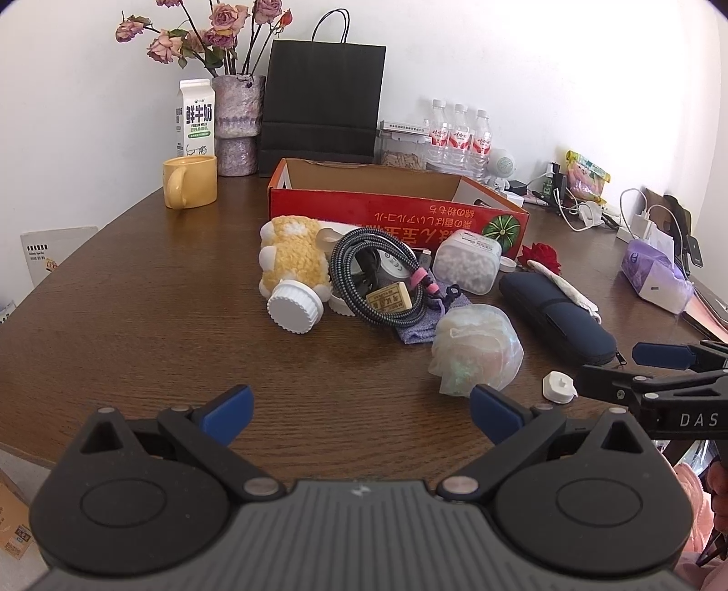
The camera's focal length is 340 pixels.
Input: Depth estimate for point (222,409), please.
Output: 10.3 centimeters
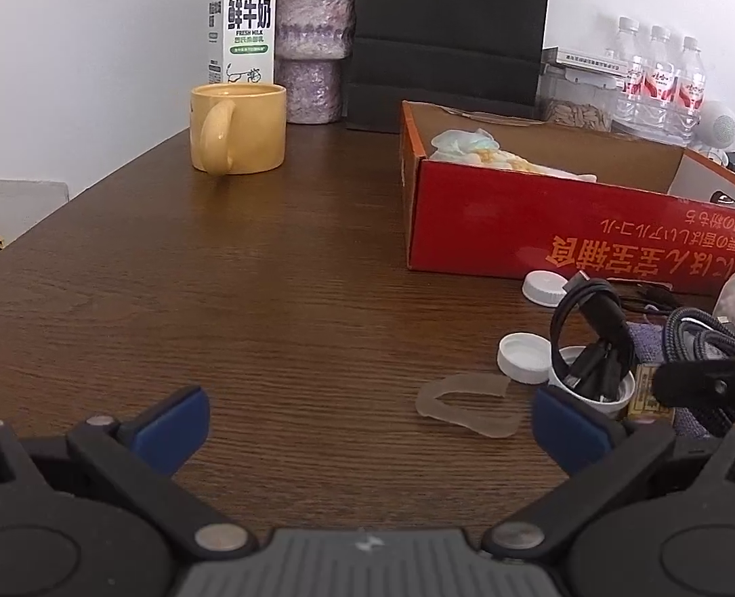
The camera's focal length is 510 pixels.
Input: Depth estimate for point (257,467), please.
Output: 17.5 centimeters
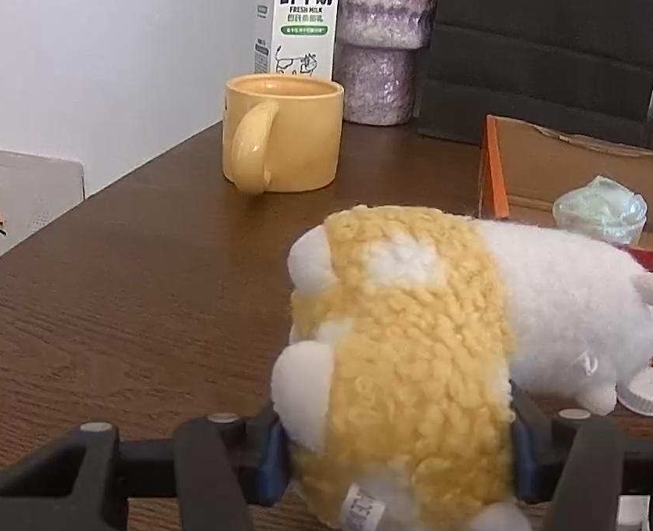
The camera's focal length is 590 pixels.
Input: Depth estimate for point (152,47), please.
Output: 80.7 centimeters
